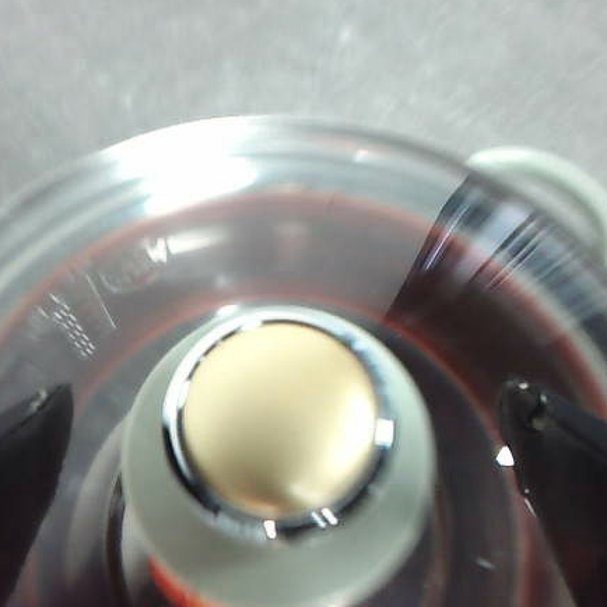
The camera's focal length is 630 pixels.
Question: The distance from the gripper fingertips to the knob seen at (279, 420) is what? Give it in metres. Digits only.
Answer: 0.006

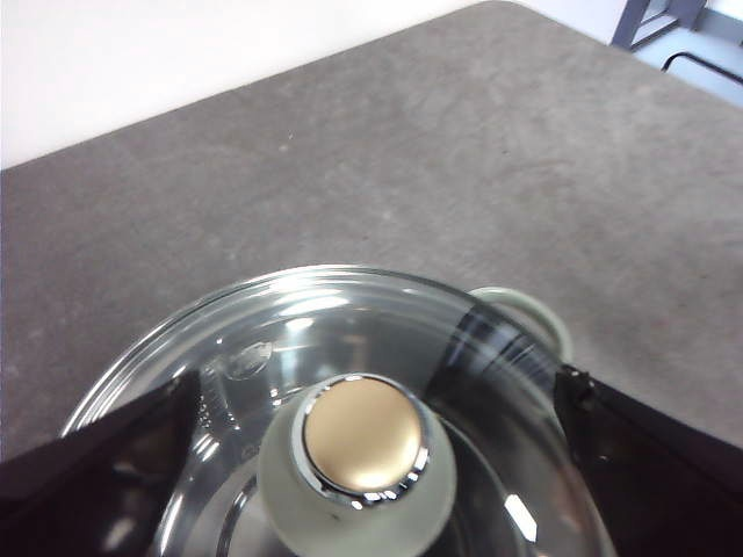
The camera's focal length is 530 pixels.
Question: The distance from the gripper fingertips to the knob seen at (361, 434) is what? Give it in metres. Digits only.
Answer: 0.050

